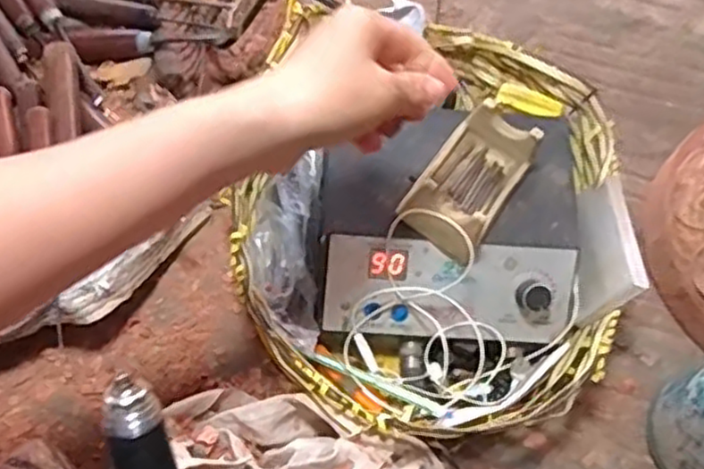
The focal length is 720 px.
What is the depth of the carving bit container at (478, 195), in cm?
48.8
